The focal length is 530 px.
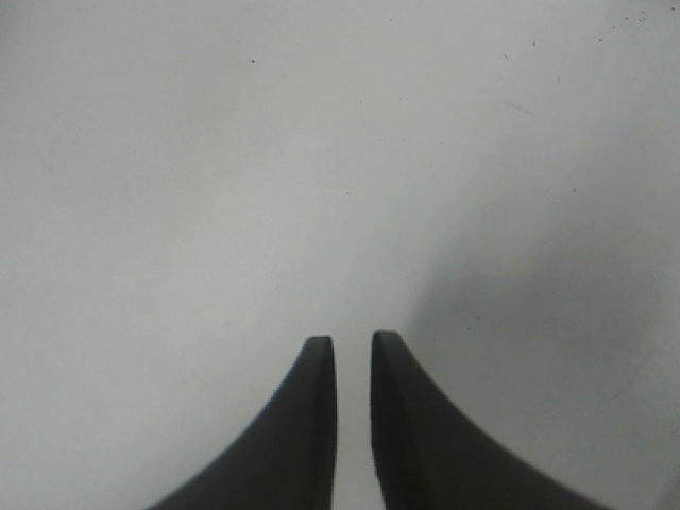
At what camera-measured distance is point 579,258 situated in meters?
0.206

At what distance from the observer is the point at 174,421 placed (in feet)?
0.725

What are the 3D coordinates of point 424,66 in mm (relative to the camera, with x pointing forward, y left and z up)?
(214, -34, 68)

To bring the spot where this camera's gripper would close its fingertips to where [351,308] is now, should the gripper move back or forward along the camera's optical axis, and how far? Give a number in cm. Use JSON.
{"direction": "forward", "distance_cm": 9.8}

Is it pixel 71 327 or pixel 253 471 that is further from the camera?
pixel 71 327

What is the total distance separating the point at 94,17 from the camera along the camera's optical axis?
0.231 m

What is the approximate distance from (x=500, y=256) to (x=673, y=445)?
94 millimetres

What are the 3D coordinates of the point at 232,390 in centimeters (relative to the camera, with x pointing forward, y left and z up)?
(21.8, 4.4, -6.4)

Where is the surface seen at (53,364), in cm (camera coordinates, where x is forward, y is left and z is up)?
(22.8, 12.1, -5.5)

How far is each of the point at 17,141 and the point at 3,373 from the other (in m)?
0.100

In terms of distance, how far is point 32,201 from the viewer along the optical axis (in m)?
0.231

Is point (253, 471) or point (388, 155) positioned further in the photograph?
point (388, 155)

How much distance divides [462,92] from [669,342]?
0.123 metres

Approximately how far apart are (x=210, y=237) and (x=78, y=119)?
78mm

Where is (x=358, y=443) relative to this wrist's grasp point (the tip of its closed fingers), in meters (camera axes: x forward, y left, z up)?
(0.096, -0.003, -0.044)

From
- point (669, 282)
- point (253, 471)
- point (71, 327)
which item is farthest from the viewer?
point (71, 327)

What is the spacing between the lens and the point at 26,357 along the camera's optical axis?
229 mm

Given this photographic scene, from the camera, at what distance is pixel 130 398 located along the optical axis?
22.3 cm

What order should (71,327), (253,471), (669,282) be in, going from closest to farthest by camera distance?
1. (253,471)
2. (669,282)
3. (71,327)

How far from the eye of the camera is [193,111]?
0.737ft

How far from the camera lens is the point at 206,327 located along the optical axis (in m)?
0.220

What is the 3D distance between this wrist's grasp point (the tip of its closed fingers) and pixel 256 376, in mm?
110

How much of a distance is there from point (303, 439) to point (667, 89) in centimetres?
20.3

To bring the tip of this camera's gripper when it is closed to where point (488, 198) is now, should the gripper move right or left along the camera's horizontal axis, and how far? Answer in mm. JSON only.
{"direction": "right", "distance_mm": 54}

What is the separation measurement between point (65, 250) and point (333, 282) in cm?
11.6

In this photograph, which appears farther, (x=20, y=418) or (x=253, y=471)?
(x=20, y=418)

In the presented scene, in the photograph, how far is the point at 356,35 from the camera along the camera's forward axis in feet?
0.713
